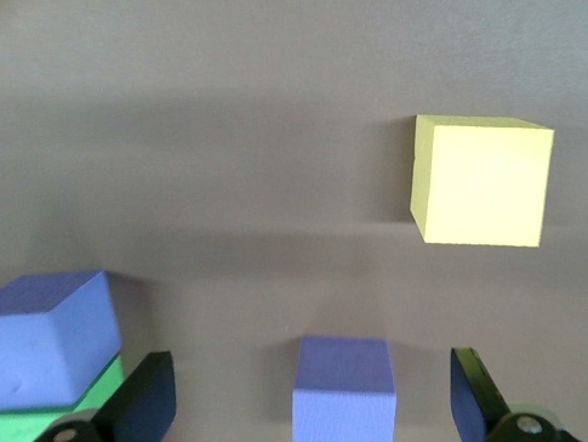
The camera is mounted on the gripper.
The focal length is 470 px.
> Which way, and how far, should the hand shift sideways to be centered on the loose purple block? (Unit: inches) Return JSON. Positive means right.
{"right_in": 0.5}
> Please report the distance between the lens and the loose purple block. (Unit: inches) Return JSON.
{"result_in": 10.8}
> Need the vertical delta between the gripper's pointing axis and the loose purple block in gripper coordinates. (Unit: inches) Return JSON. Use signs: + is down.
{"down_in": 3.3}
